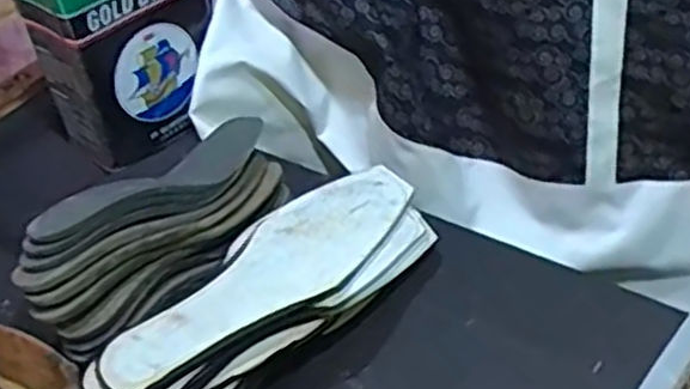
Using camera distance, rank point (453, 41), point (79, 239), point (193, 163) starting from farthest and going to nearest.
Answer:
point (453, 41) > point (193, 163) > point (79, 239)

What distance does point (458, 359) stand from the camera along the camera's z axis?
67.3cm

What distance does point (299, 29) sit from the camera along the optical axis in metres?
0.928

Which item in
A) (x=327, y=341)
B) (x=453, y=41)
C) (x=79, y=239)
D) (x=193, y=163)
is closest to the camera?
(x=79, y=239)

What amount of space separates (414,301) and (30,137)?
1.726 feet

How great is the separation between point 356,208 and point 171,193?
0.154 meters

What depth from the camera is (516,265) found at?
71.8 cm

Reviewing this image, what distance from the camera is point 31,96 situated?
1037 mm

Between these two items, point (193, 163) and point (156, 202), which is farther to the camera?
point (193, 163)

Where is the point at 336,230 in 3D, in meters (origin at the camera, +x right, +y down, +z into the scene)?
(-0.007, 0.029, 0.689)

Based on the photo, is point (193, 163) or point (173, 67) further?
point (173, 67)

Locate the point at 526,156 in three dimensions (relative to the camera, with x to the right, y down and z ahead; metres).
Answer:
(0.188, -0.040, 0.874)

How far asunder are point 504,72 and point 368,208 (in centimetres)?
24.0

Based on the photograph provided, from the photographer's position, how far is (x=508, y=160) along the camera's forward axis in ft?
2.971

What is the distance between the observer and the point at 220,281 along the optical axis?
0.650 m

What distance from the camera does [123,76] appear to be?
33.28 inches

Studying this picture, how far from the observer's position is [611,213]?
888 mm

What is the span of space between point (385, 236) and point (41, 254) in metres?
0.269

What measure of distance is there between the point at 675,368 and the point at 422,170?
1.530 feet

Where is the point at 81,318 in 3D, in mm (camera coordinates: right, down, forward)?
(-205, 97, 654)

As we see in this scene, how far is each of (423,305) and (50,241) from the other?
0.303 m

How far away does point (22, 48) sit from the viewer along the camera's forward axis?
139.8 centimetres
